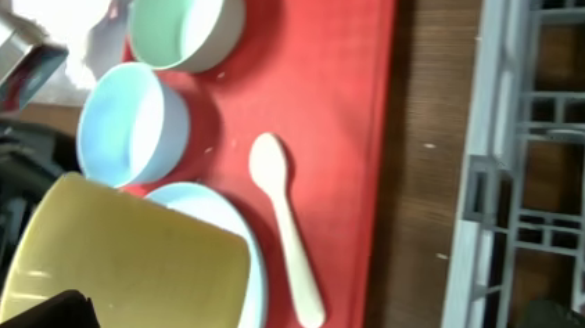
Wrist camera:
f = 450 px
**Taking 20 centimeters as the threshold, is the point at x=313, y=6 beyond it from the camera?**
Yes

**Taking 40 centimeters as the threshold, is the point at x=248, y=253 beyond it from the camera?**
No

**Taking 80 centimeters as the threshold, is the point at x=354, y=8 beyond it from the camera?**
No

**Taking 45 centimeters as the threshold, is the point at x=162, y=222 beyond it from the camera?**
No

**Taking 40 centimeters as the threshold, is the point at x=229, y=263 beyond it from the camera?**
No

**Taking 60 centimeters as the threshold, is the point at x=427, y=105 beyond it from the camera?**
No

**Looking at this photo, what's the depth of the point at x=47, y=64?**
21.3 centimeters from the camera.

